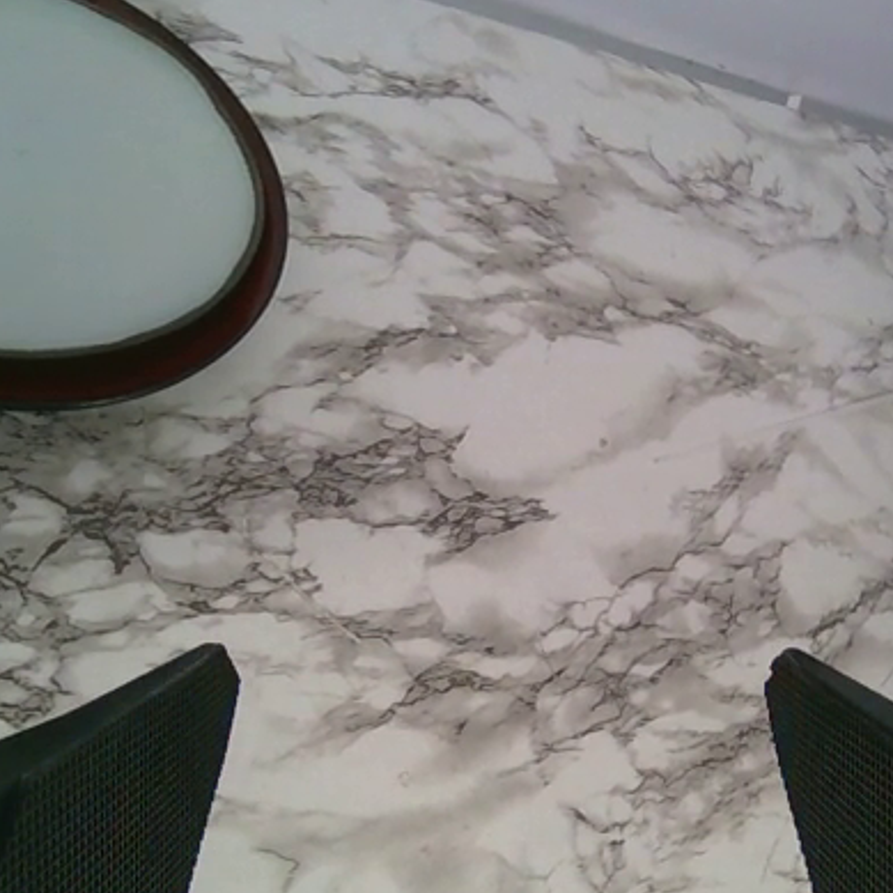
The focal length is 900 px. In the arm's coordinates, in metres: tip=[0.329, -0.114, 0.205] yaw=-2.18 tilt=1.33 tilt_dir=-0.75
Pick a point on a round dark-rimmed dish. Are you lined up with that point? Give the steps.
Round dark-rimmed dish: at (152, 361)
Where the gripper would land if lowered vertically: (212, 803)
Error right in the picture ≈ -0.046 m
Error up in the picture ≈ 0.150 m
Picture right, in the arm's axes = (cos(yaw), sin(yaw)) = (cos(-2.18), sin(-2.18)) = (-0.572, -0.820)
Picture up, in the arm's axes = (-sin(yaw), cos(yaw)) = (0.820, -0.572)
Move = error right × picture right + error up × picture up = -0.046 × (-0.572, -0.820) + 0.150 × (0.820, -0.572) = (0.149, -0.048) m
Target = tip + move = (0.329, -0.114) + (0.149, -0.048) = (0.478, -0.162) m
Distance to move = √(0.149² + (-0.048)²) = 0.157 m
Lined up (within 0.02 m)? 0.157 ≥ 0.02, so no
